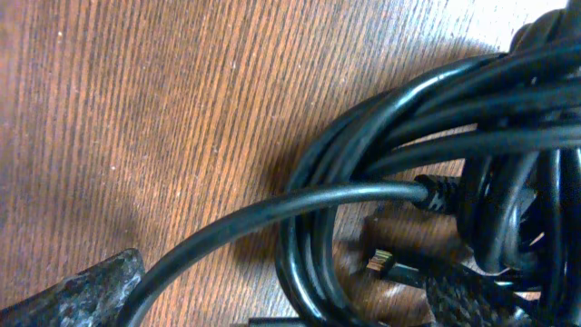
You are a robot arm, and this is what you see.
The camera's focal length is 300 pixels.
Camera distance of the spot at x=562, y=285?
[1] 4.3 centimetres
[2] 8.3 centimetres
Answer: 2
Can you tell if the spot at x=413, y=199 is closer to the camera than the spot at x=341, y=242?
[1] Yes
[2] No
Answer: 1
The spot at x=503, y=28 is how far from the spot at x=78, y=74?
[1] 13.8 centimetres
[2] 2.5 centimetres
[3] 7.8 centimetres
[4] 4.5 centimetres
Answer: 1
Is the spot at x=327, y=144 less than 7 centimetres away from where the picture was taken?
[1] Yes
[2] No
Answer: 2
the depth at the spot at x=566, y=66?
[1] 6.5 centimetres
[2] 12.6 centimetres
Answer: 1
